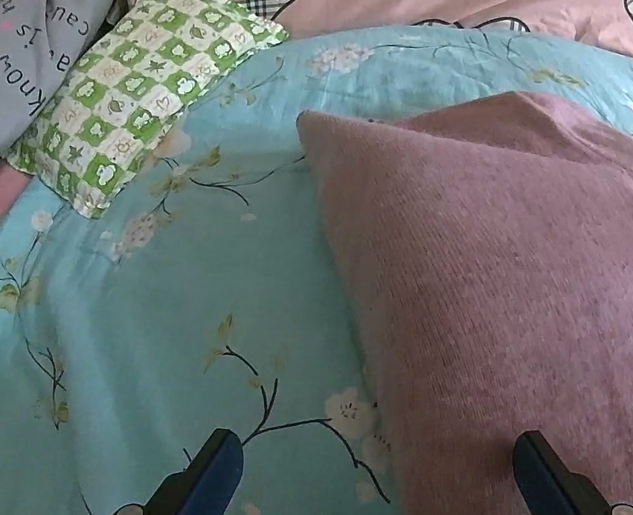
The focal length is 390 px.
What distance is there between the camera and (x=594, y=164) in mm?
183

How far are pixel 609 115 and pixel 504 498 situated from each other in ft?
1.354

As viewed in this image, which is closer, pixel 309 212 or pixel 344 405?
pixel 344 405

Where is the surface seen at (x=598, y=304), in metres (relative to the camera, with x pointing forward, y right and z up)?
(0.127, 0.113, -0.015)

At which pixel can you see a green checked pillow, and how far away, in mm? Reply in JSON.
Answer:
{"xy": [139, 93], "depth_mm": 417}

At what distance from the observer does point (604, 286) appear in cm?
13.1

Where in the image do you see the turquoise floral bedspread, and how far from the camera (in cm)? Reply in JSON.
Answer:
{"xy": [133, 315], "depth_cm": 25.4}

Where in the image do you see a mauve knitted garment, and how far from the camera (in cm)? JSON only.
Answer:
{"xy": [543, 296], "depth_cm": 13.3}

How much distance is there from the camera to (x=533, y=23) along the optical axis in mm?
441

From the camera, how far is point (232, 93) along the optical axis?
0.442 m

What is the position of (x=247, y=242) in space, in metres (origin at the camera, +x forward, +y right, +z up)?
(0.278, -0.049, 0.012)

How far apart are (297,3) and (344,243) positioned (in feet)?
1.535

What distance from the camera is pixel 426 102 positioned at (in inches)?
14.26

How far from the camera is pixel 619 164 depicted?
182mm

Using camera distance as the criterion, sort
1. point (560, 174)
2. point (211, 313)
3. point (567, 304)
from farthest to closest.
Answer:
point (211, 313), point (560, 174), point (567, 304)

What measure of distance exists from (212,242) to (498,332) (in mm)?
218

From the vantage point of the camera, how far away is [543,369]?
0.118 metres

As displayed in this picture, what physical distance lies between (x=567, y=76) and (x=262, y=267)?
412 mm

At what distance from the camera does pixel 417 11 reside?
0.468 metres

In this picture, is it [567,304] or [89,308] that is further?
[89,308]
